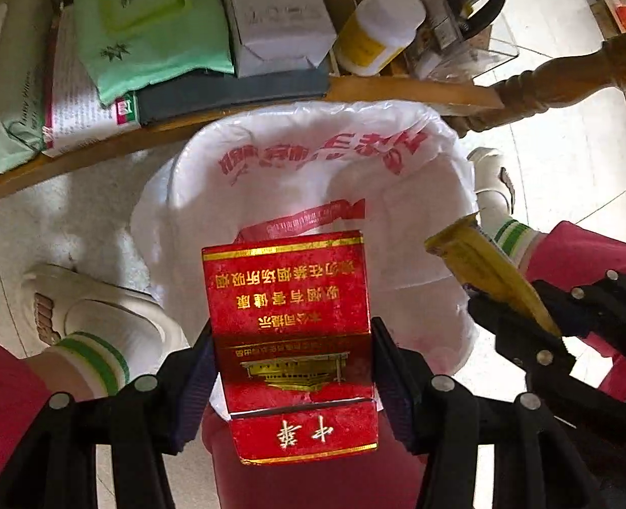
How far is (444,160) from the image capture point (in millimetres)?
223

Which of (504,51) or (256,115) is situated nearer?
(256,115)

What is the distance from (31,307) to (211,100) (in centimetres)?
33.9

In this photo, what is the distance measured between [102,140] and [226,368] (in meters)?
0.20

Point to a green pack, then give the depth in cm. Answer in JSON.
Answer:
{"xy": [146, 10], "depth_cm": 13.2}

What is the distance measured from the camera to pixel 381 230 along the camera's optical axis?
33.6 centimetres

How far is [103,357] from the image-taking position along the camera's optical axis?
0.738ft

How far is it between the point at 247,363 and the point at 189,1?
0.22 meters

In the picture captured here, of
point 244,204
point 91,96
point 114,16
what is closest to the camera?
point 114,16

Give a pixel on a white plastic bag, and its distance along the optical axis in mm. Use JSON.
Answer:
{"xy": [399, 218], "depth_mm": 304}

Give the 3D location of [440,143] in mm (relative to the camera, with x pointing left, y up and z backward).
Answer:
(-101, 86, -218)

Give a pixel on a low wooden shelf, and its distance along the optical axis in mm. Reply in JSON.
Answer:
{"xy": [399, 92], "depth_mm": 253}

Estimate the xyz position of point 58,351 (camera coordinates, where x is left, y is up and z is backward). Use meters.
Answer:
(0.212, -0.085, -0.187)

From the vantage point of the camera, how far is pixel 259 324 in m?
0.10

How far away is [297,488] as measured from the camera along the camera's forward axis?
22.7cm

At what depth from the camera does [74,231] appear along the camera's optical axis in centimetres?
32.7

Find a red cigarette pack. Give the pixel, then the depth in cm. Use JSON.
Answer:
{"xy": [290, 310], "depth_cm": 10.1}

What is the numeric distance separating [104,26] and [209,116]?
10.8 centimetres

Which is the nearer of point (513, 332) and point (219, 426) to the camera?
point (513, 332)

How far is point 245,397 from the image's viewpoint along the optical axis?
0.10 metres

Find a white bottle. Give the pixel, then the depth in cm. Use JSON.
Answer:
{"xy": [379, 31], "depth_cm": 17.2}

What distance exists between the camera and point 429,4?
183 millimetres
